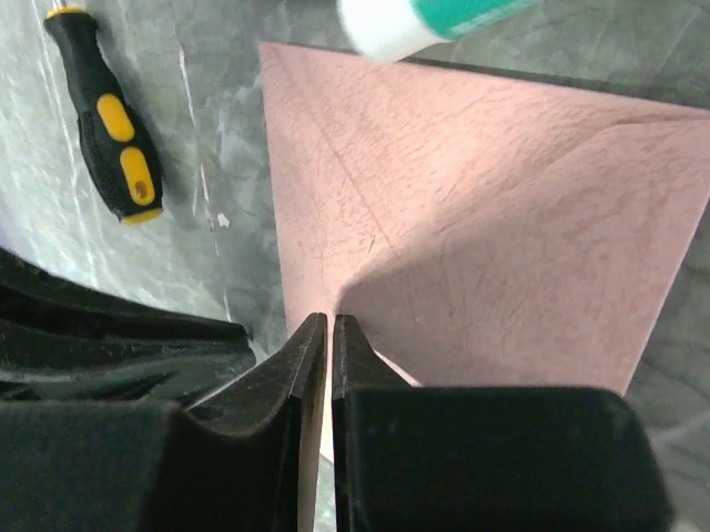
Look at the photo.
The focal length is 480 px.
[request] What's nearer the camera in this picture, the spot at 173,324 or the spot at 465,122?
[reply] the spot at 465,122
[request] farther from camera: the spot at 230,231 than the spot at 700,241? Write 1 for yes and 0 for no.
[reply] 1
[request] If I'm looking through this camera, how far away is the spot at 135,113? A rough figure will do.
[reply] 20 cm
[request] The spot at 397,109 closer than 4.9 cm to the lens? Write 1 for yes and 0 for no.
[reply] 0
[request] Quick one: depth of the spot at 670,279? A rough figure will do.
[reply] 8 cm
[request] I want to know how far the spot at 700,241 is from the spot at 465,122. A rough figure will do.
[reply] 5 cm
